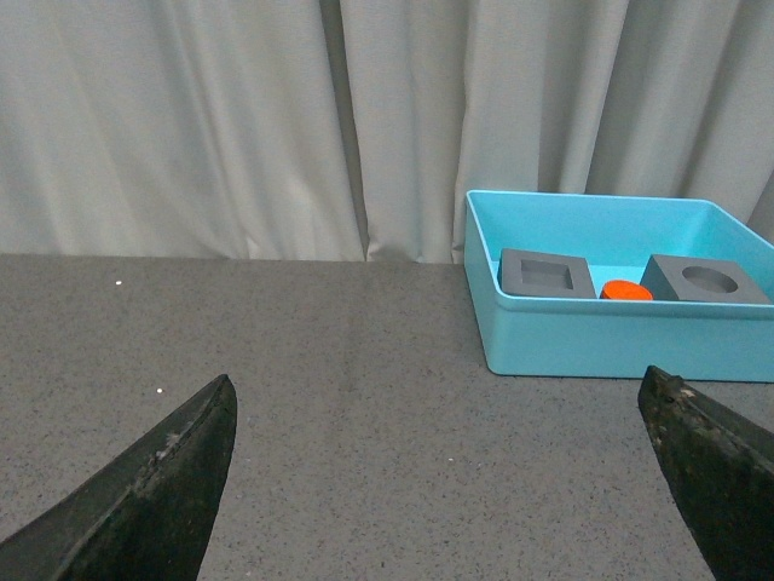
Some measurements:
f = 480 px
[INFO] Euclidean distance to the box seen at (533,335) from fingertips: 14.5 inches
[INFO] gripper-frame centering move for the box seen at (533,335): 5.0 inches right / 7.4 inches down
